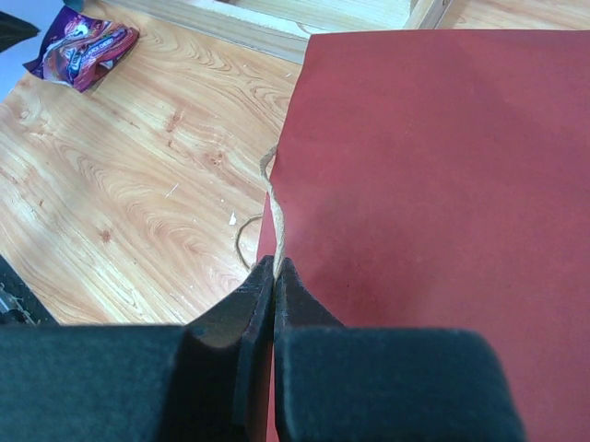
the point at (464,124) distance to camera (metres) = 0.226
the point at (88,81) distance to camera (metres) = 0.512
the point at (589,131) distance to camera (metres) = 0.210
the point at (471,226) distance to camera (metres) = 0.205
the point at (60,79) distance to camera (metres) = 0.518
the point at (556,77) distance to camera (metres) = 0.225
